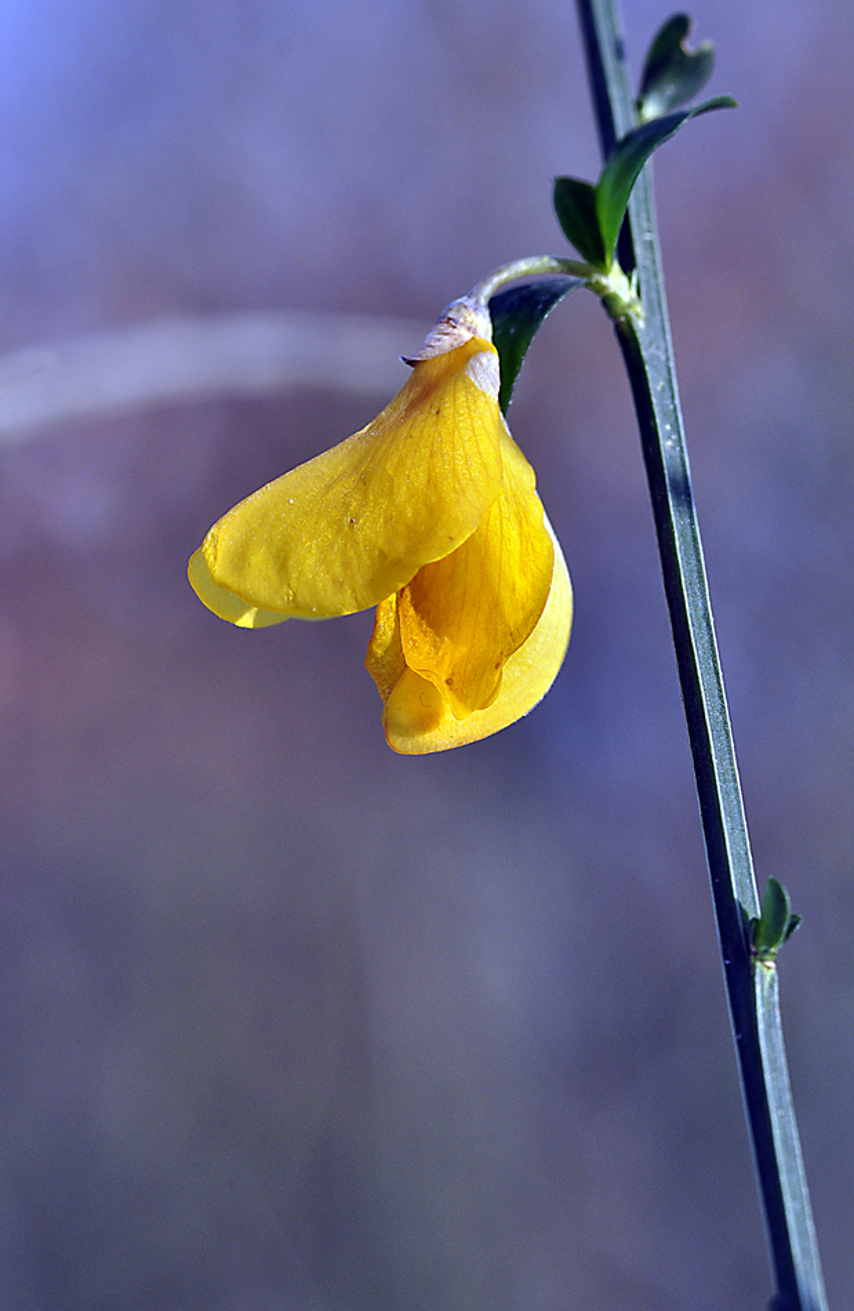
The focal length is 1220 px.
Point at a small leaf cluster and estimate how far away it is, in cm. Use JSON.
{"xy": [635, 149], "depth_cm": 6.1}
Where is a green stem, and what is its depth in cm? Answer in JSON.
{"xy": [526, 271], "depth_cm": 6.0}
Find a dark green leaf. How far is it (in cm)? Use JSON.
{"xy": [635, 163], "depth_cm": 6.1}
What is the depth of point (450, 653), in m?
0.057
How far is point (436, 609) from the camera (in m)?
0.057
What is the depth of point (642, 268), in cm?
6.6
